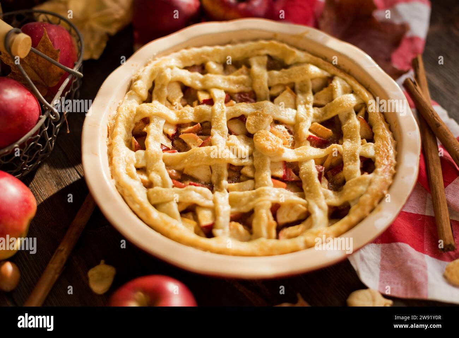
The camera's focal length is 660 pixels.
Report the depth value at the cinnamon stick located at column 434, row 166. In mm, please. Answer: Approximately 585mm
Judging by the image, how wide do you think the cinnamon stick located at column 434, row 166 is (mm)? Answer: Approximately 12mm
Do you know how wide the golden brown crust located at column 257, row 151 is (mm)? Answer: Approximately 235mm
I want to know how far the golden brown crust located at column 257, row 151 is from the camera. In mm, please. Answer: Approximately 551mm
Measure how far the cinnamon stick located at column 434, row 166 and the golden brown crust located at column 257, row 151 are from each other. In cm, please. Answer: Approximately 16.3cm
